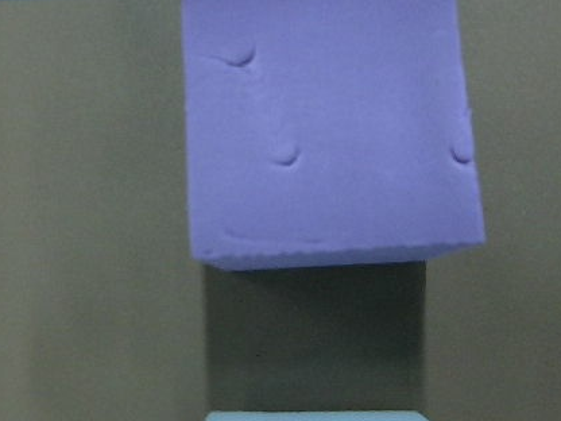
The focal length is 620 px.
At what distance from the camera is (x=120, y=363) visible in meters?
0.19

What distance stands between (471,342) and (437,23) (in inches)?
3.81

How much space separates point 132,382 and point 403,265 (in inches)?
3.50

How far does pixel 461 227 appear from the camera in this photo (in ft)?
0.43

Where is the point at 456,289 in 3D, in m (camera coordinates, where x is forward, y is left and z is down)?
(0.188, -0.053, 0.024)

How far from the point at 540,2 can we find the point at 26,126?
17.0cm

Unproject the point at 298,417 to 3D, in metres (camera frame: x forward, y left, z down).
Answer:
(0.167, -0.005, 0.055)

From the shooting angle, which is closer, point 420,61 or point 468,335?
point 420,61

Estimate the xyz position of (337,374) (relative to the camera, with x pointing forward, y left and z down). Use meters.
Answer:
(0.186, -0.017, 0.048)

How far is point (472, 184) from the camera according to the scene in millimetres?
131

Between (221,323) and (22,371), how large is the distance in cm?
6.2

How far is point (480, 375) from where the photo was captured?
18.5cm

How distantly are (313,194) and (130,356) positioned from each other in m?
0.09

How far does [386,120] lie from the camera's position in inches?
5.25

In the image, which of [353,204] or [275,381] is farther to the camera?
[275,381]

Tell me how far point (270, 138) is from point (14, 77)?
11.2 cm

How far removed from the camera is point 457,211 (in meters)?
0.13

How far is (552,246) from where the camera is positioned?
0.620 ft

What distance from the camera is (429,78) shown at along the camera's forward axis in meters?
0.13

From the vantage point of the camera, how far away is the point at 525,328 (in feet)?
0.61

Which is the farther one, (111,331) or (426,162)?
(111,331)
